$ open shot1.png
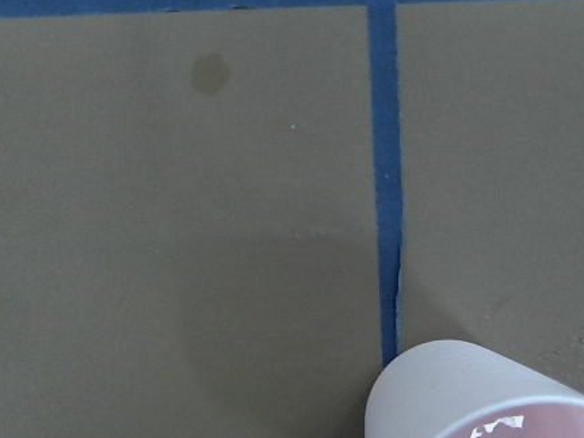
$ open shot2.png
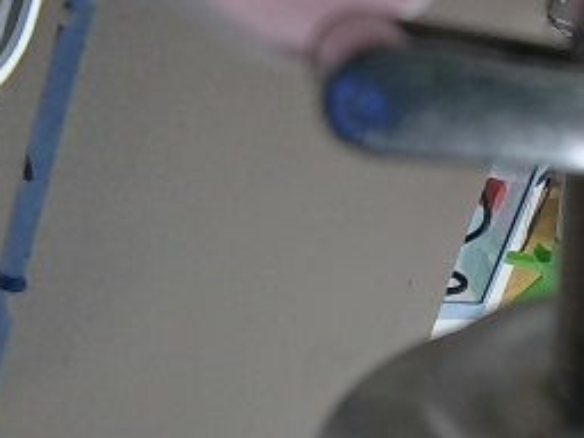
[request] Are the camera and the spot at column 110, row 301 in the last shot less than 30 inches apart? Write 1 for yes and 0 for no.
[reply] 1
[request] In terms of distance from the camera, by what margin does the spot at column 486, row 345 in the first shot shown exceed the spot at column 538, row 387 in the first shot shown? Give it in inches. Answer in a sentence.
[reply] With the spot at column 538, row 387 in the first shot shown set to zero depth, the spot at column 486, row 345 in the first shot shown sits at 2.3 inches.
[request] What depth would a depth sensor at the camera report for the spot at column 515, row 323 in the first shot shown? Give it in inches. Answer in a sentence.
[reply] The spot at column 515, row 323 in the first shot shown lies at roughly 8.9 inches from the camera.
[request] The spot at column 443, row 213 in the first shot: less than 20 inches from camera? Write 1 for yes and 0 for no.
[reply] 1
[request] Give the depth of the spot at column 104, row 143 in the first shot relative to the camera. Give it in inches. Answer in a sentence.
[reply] The depth of the spot at column 104, row 143 in the first shot is 8.6 inches.
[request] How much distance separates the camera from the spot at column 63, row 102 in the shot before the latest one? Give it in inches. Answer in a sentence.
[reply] Looking through the camera, the spot at column 63, row 102 in the shot before the latest one is about 8.5 inches away.
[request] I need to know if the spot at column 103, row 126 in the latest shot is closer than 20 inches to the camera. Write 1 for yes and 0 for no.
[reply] 1
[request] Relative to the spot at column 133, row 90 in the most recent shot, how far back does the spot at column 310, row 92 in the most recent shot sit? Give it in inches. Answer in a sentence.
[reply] The extra depth of the spot at column 310, row 92 in the most recent shot over the spot at column 133, row 90 in the most recent shot is 3.5 inches.
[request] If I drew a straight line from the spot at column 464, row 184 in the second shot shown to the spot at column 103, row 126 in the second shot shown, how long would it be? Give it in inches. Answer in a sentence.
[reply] Measured in 3D, the distance from the spot at column 464, row 184 in the second shot shown to the spot at column 103, row 126 in the second shot shown is 13.3 inches.
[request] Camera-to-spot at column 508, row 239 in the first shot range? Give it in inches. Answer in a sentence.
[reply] The distance between the lens and the spot at column 508, row 239 in the first shot is 8.8 inches.
